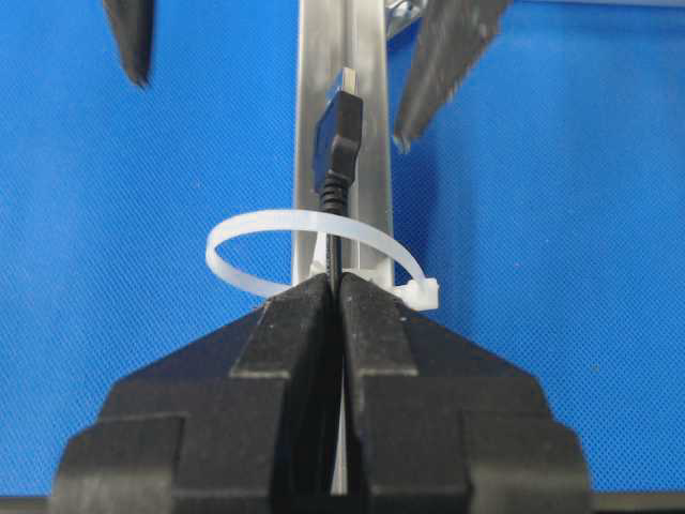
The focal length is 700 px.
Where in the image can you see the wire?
(341, 129)

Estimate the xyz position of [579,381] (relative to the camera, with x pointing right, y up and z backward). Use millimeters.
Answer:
(75, -36, -216)

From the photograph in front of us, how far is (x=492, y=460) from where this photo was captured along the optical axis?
67 millimetres

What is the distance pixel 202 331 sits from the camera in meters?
0.215

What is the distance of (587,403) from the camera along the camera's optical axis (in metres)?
0.213

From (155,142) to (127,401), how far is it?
0.183 metres

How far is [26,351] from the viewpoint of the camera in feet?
0.687

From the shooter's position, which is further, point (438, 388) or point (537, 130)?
point (537, 130)

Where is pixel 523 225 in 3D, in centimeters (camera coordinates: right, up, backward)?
(6.4, 1.4, -23.8)

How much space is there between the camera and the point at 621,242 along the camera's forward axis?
0.780 ft

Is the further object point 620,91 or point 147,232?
point 620,91

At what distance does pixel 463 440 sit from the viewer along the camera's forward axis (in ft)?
0.229

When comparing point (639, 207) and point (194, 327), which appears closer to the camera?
point (194, 327)

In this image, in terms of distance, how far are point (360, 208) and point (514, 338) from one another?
6.5cm

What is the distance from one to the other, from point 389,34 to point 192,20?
7.6 centimetres

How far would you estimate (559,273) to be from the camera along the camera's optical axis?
0.759ft

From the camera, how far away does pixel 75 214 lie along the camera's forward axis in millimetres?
230

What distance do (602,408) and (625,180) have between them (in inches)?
3.37
